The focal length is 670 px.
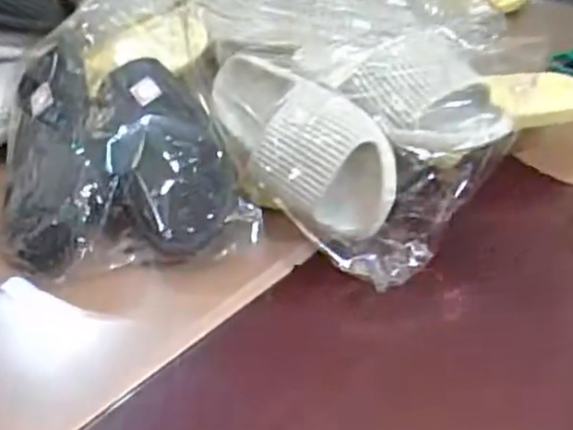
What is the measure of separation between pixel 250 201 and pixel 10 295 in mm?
235

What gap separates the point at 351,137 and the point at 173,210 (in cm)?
16.9

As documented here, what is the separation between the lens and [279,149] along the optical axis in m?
0.58

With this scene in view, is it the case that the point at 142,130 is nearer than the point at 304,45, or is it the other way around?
the point at 142,130

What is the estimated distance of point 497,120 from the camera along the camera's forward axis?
570 millimetres

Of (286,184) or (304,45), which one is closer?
(286,184)

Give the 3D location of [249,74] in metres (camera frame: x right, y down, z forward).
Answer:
(-0.037, -0.142, 0.672)

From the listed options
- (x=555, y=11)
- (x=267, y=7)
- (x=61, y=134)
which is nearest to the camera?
(x=61, y=134)

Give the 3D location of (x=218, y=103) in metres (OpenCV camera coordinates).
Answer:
(-0.070, -0.115, 0.689)

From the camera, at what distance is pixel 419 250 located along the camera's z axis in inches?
23.28

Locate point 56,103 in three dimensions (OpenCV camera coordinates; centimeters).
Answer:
(-24.1, -11.7, 70.5)

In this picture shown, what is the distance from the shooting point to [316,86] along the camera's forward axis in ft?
2.01

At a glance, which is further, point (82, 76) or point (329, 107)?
point (82, 76)

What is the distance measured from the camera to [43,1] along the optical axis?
0.80 metres

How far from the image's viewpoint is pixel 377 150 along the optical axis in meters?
0.56

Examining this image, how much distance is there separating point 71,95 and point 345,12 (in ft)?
1.08

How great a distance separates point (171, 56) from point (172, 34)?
0.03 metres

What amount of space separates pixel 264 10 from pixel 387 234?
349mm

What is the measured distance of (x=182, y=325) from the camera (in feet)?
2.05

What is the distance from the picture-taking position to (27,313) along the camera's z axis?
606 mm

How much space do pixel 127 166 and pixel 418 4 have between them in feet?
1.46

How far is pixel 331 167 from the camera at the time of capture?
565 millimetres

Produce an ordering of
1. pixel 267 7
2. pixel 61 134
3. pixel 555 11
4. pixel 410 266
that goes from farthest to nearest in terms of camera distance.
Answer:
pixel 555 11 > pixel 267 7 > pixel 61 134 > pixel 410 266
